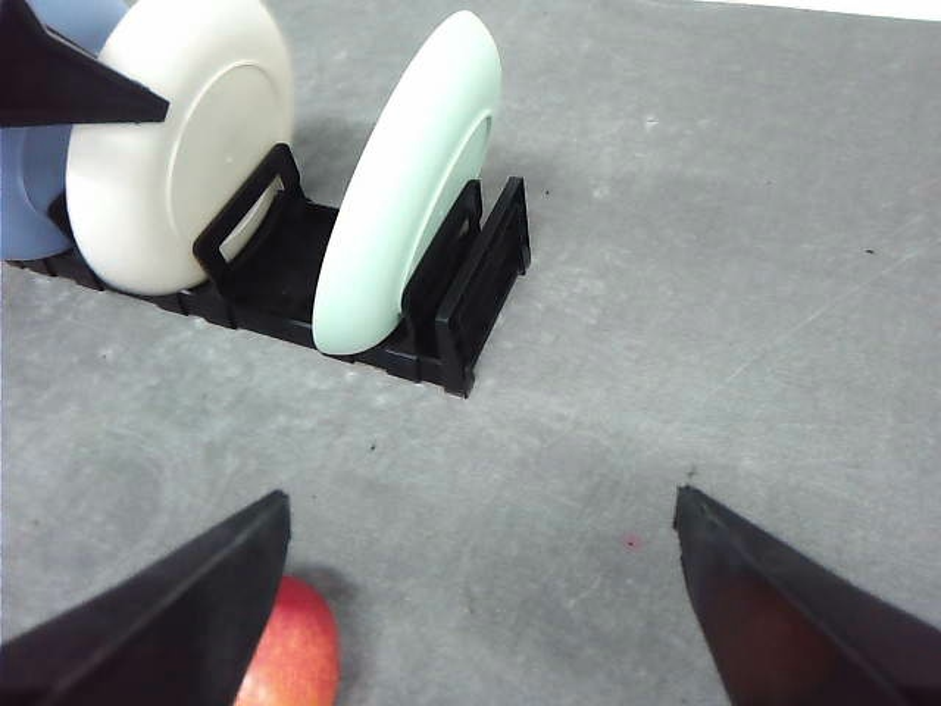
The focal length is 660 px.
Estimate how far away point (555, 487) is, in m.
0.376
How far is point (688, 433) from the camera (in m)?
0.386
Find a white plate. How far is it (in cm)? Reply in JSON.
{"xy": [427, 147], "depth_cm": 29.6}
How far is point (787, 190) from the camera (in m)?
0.484
